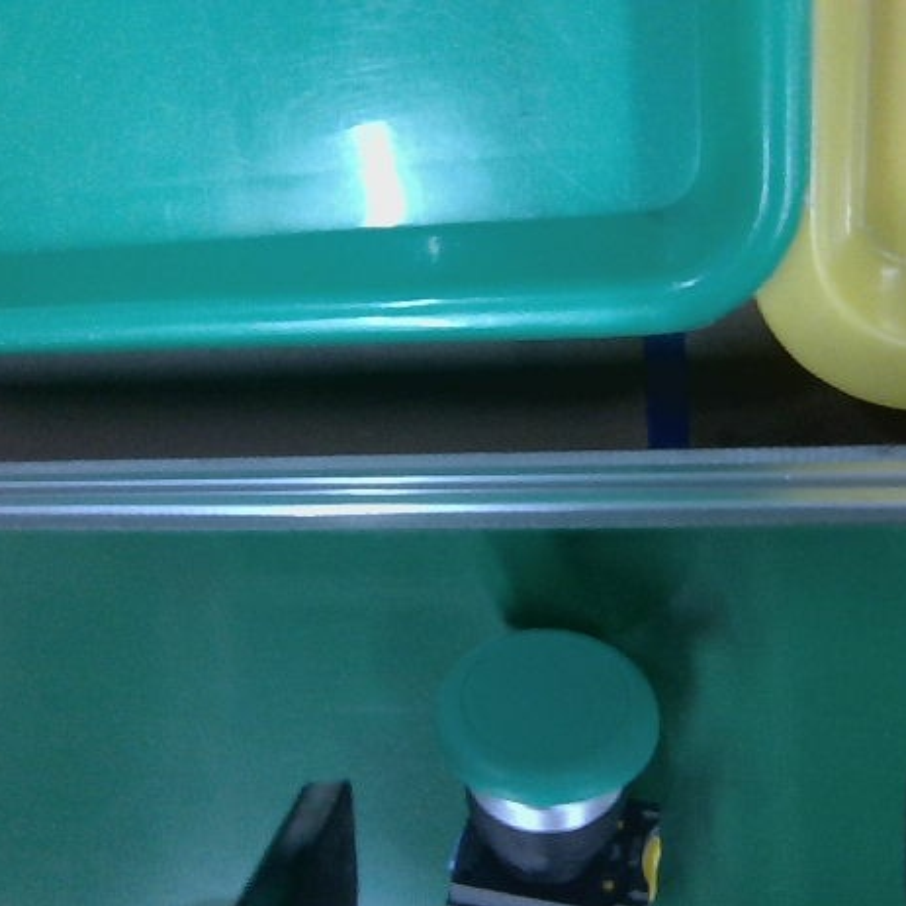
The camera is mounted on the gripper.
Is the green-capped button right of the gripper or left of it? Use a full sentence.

The green-capped button lies to the gripper's left.

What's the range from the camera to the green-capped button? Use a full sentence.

The green-capped button sits 0.159 m from the camera.

